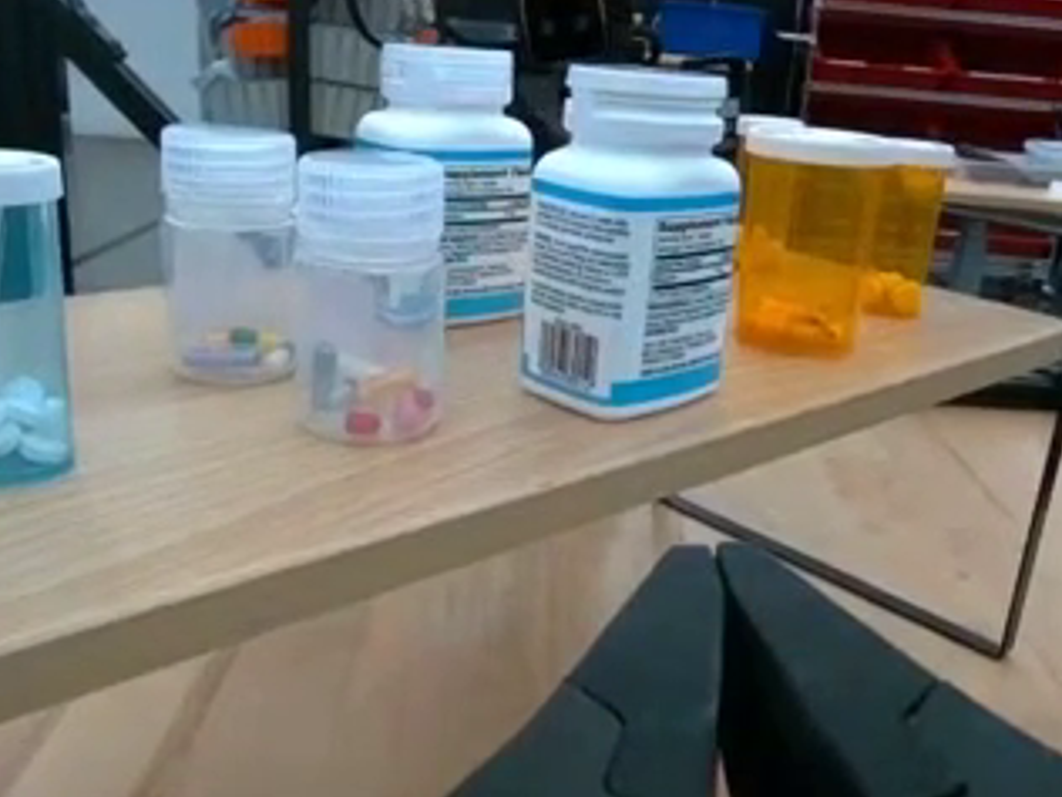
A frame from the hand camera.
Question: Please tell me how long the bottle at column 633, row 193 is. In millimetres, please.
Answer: I make the bottle at column 633, row 193 about 81 mm.

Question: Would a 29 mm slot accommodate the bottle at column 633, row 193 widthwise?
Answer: no

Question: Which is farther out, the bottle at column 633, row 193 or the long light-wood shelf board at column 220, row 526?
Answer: The bottle is the farther one.

